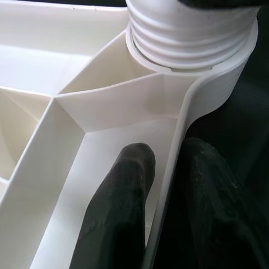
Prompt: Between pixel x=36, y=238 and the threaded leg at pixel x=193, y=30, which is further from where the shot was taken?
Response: pixel x=36, y=238

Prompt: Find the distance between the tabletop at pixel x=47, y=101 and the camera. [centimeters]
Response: 12 centimeters

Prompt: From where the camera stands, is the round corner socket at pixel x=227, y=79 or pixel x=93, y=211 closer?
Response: pixel x=93, y=211

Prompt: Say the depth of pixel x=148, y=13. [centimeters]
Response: 8 centimeters

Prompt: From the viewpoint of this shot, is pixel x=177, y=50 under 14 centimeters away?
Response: yes

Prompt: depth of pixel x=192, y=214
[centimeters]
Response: 7 centimeters

